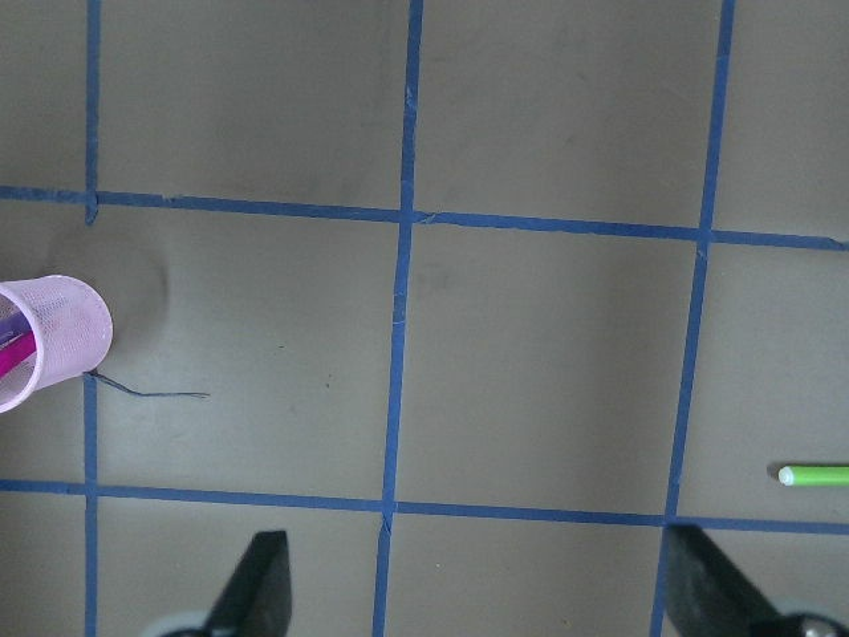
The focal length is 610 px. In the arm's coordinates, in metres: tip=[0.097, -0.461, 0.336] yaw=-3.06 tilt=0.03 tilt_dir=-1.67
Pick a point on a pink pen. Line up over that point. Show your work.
Pink pen: at (19, 351)
Going straight down, the gripper lands at: (441, 363)
Error right in the image ≈ -0.314 m
Error up in the image ≈ 0.021 m
Image right, in the arm's axes = (cos(yaw), sin(yaw)) = (cos(-3.06), sin(-3.06)) = (-0.997, -0.082)
Image up, in the arm's axes = (-sin(yaw), cos(yaw)) = (0.082, -0.997)
Move = error right · image right + error up · image up = -0.314 · (-0.997, -0.082) + 0.021 · (0.082, -0.997) = (0.315, 0.005) m
Goal = tip + move = (0.097, -0.461) + (0.315, 0.005) = (0.412, -0.456) m
Distance to move = √(0.315² + 0.005²) = 0.315 m
Lined up before moving (within 0.02 m)? 0.315 ≥ 0.02, so no
